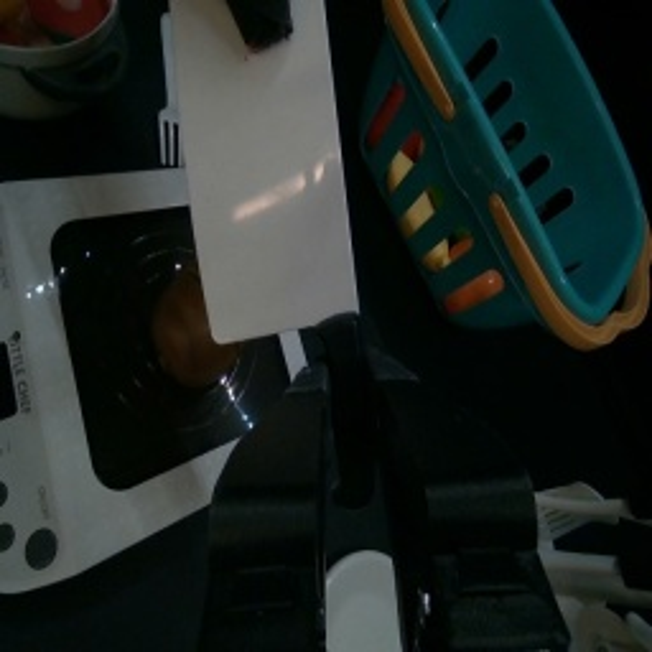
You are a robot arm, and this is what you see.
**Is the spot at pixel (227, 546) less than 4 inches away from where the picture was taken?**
Yes

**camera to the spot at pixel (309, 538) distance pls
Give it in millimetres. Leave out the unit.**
70

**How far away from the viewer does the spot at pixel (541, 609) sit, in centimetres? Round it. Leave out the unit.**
6

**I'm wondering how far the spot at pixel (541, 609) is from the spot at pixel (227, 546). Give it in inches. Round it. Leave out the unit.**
2

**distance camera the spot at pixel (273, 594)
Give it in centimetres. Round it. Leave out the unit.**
7

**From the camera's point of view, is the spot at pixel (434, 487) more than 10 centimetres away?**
No

